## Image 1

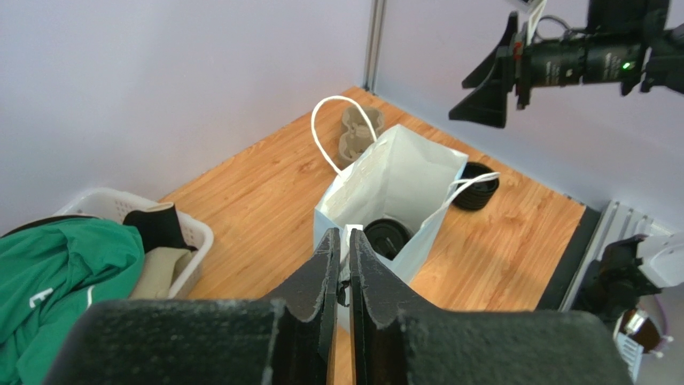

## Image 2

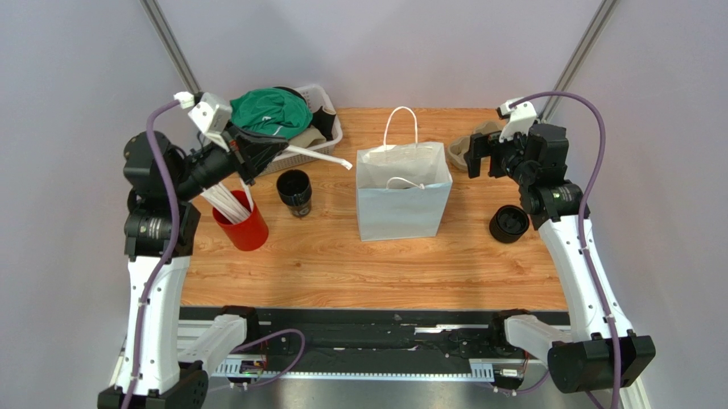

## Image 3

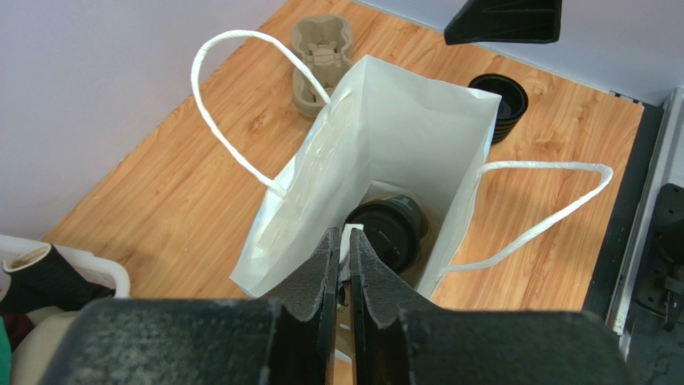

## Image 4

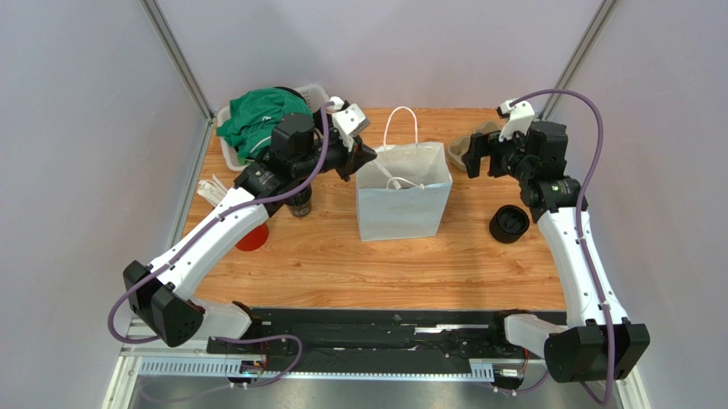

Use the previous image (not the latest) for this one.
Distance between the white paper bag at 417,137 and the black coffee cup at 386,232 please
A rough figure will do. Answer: approximately 11 cm
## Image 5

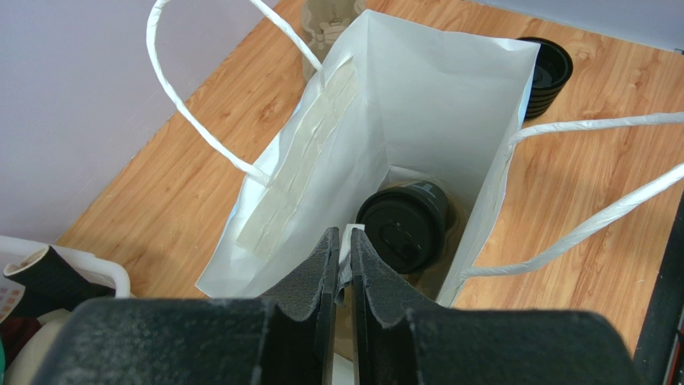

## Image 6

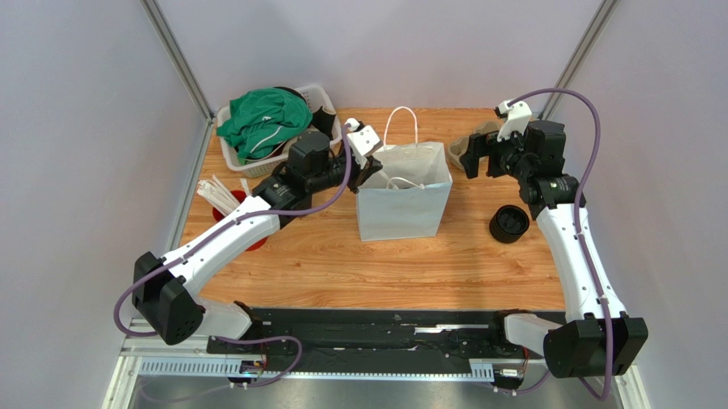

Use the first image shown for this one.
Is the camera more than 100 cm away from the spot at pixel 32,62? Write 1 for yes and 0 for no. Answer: 0
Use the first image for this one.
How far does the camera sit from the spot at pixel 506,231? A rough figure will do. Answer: approximately 74 cm
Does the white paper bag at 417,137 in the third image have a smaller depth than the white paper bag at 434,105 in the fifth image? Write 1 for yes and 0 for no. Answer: 0
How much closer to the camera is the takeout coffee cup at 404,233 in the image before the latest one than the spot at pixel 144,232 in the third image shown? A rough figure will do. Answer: 19 cm
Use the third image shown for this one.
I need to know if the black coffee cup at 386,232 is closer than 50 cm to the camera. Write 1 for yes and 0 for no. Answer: 1
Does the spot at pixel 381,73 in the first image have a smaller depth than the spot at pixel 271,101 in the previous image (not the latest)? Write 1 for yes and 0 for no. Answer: 0
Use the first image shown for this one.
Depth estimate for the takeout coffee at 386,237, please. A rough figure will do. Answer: approximately 57 cm
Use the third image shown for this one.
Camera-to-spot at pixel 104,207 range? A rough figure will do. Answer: approximately 54 cm
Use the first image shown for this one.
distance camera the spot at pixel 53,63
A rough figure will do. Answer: approximately 47 cm
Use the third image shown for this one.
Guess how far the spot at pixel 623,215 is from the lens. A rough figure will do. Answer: approximately 50 cm
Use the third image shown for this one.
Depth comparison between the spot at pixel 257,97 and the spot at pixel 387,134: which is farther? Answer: the spot at pixel 257,97
